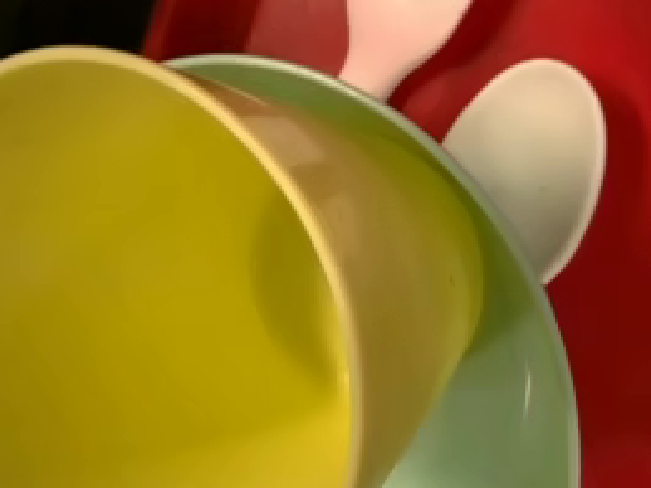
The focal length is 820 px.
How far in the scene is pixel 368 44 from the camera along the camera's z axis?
0.16m

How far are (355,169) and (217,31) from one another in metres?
0.09

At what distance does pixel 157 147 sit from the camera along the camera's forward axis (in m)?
0.13

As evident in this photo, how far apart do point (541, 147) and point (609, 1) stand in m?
0.03

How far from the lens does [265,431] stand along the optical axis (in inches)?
6.13

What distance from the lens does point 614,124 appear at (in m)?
0.16

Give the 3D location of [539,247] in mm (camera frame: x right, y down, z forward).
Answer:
(42, 1, 161)

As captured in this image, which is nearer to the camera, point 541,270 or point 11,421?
point 11,421

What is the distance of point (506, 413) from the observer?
0.16 m

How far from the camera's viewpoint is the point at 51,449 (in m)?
0.13

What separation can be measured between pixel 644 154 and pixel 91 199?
0.334 feet

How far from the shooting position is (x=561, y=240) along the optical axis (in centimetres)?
15.9

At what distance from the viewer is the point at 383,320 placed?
0.09 m

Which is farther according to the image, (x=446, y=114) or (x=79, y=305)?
(x=446, y=114)

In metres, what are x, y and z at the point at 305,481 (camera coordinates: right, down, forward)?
(-0.004, 0.042, 0.145)

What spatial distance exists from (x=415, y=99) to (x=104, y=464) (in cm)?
9.3

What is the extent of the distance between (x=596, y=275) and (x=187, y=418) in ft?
0.28

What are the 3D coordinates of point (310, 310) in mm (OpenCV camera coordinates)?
(-3, 14, 171)

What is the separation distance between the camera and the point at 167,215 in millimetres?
142

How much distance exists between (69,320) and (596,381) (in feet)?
0.35

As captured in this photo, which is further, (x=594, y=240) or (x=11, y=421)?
(x=594, y=240)
